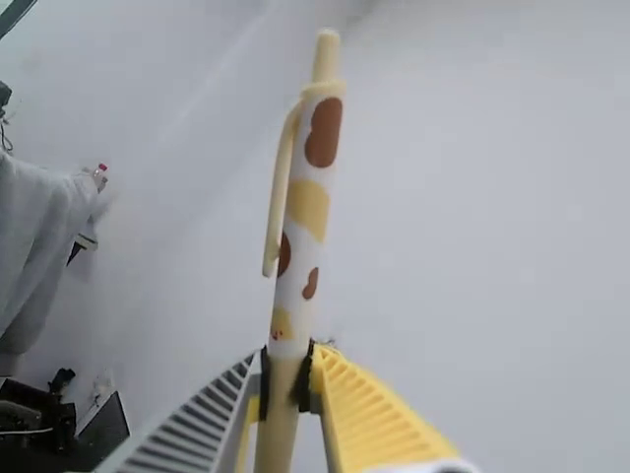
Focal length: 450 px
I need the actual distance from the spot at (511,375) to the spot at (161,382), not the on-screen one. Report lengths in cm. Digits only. 86.0
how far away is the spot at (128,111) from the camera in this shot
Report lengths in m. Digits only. 1.532
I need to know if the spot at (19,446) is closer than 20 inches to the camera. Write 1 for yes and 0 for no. 0
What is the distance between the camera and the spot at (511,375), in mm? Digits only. 679
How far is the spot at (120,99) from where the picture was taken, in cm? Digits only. 151.4
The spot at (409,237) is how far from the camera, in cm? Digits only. 92.5
